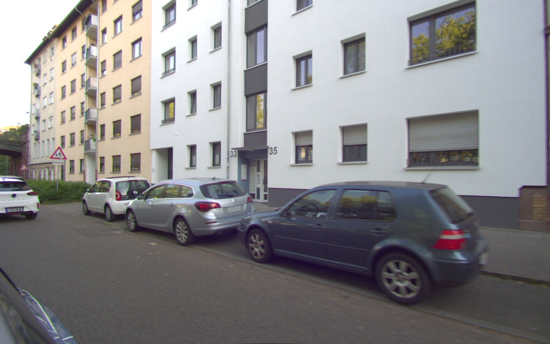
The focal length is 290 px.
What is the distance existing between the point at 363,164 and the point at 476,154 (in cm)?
304

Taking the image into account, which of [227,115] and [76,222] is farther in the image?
[227,115]

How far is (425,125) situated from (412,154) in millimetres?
866

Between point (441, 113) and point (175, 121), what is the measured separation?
45.2 ft

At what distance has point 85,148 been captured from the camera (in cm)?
2632

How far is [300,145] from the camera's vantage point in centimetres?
1144

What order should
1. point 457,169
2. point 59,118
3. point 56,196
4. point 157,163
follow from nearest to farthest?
point 457,169 < point 56,196 < point 157,163 < point 59,118

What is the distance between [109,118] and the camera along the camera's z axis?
23682mm

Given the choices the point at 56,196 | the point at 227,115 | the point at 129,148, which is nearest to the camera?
the point at 227,115

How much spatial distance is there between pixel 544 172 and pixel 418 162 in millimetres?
2767

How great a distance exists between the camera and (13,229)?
8.39 m

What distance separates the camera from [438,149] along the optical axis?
27.1 feet

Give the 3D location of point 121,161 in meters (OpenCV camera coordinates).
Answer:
(-11.53, -0.70, 22.07)

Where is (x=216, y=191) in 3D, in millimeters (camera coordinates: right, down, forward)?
(-1290, 481, 6765)

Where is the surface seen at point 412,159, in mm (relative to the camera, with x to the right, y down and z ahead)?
(4332, -331, 8746)

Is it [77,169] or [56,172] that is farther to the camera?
[56,172]

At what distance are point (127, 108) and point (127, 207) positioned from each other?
15.9 m

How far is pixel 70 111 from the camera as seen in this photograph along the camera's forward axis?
3034 centimetres

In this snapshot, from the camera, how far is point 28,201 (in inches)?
375

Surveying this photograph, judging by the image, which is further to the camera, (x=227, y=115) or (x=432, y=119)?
(x=227, y=115)

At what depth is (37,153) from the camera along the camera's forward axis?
38.5 metres

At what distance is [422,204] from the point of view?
3422 mm

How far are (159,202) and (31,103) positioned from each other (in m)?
47.8
